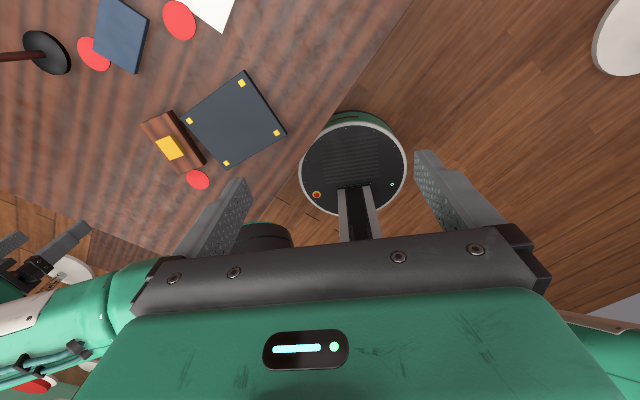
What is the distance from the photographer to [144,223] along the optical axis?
0.88m

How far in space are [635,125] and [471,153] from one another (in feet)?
2.82

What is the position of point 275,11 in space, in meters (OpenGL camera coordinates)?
(-0.094, 0.400, -0.518)

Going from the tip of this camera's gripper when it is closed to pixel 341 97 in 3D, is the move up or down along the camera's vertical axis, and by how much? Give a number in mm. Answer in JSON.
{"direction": "up", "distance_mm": 241}

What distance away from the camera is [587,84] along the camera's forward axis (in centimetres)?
126.0

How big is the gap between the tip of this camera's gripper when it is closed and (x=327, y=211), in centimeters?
128.7

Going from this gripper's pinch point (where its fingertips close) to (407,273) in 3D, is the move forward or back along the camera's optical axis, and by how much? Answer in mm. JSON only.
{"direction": "back", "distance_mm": 99}

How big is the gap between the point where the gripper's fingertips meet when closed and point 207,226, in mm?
80

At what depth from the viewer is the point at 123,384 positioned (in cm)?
5.4

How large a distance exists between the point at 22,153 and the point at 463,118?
184.7 centimetres

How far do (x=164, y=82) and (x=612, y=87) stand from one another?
2.03 meters

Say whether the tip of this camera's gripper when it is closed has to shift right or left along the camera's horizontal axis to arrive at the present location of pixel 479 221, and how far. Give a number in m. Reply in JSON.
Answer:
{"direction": "right", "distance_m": 0.055}

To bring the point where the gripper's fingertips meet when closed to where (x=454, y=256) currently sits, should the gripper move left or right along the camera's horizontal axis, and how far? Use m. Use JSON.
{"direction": "right", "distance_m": 0.032}

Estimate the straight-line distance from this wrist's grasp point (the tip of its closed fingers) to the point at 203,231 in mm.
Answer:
82

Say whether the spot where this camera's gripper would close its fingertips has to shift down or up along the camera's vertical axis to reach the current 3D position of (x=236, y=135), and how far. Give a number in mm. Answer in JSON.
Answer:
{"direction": "up", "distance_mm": 158}

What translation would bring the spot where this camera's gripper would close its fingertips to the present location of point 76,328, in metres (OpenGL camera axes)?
(-0.212, -0.124, -0.043)

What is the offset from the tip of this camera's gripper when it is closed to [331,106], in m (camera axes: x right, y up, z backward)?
(0.024, 0.224, -0.461)

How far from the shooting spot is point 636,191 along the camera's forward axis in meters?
1.61

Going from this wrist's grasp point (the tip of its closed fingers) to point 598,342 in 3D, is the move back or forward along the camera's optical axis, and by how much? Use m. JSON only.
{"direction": "forward", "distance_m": 0.106}

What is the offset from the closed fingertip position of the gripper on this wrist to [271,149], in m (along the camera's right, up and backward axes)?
(-0.144, 0.129, -0.534)
